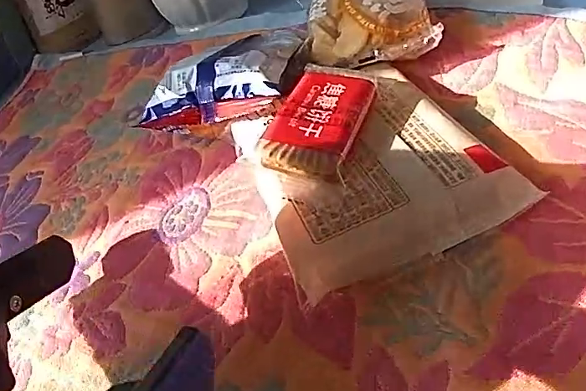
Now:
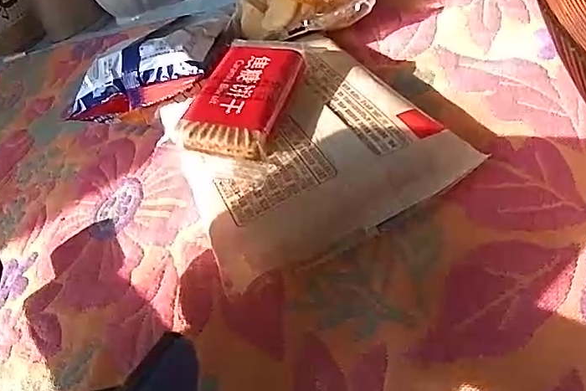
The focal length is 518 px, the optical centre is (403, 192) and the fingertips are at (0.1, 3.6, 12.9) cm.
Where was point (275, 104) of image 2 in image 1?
[350, 131]
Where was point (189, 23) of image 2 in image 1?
[261, 42]
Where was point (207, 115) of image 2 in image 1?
[286, 136]
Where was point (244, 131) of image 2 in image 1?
[323, 155]
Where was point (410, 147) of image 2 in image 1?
[476, 180]
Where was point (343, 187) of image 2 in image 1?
[413, 214]
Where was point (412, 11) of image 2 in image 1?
[475, 47]
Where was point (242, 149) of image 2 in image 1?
[320, 171]
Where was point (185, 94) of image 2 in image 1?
[260, 113]
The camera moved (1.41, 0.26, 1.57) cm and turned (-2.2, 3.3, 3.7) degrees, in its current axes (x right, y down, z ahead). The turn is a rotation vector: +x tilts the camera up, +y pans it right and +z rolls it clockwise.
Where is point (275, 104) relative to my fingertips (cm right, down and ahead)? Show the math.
In image 1: (350, 131)
Lens distortion: too large to triangulate
Depth ≈ 19.4 cm
Right of the camera ≈ -5.0 cm
Down from the camera ≈ -3.4 cm
Offset = (right, down, depth) - fingertips = (-5.0, -3.4, 19.4) - (0.1, 3.6, 12.9) = (-5.1, -7.0, 6.5) cm
Would the fingertips close on that exact spot? no
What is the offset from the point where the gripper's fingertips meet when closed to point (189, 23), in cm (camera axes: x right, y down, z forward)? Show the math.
In image 1: (261, 42)
Lens distortion: too large to triangulate
Depth ≈ 24.4 cm
Right of the camera ≈ -11.2 cm
Down from the camera ≈ -8.8 cm
Offset = (right, down, depth) - fingertips = (-11.2, -8.8, 24.4) - (0.1, 3.6, 12.9) = (-11.3, -12.4, 11.5) cm
Would the fingertips close on that exact spot? no
